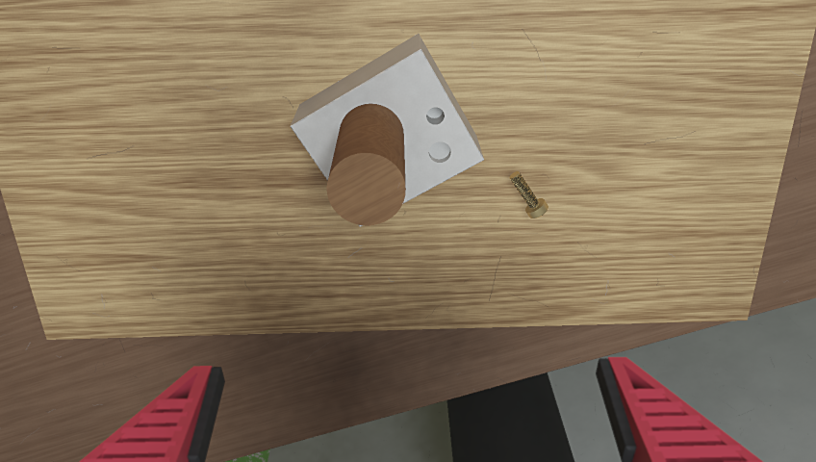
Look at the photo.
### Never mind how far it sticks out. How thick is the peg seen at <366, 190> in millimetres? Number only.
29

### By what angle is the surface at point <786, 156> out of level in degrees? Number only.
4

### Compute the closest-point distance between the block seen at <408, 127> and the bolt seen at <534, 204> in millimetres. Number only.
27

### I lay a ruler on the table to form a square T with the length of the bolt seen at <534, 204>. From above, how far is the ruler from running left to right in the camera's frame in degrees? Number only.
33

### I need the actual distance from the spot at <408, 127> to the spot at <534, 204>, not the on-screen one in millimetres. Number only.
87

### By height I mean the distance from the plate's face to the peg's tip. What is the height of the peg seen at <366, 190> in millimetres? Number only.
63

